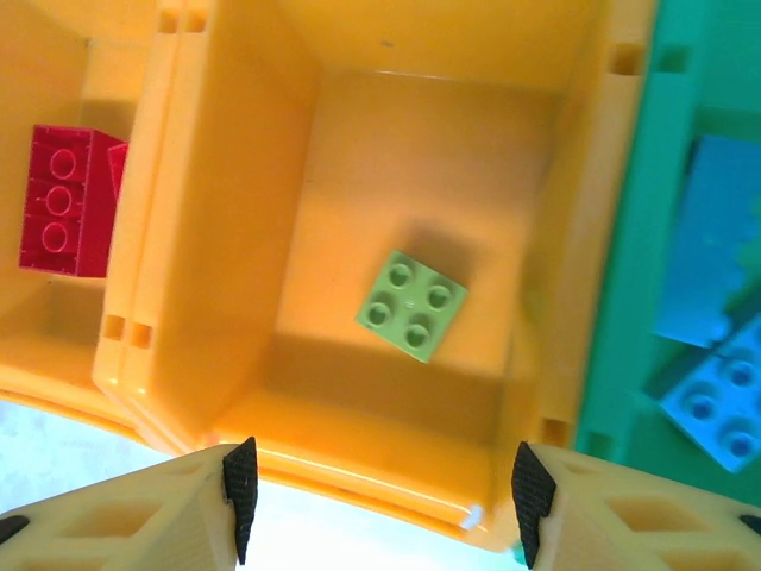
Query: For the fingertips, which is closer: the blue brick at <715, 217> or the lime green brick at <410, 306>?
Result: the lime green brick
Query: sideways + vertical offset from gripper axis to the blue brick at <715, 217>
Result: right: 10.3 cm, up: 3.1 cm
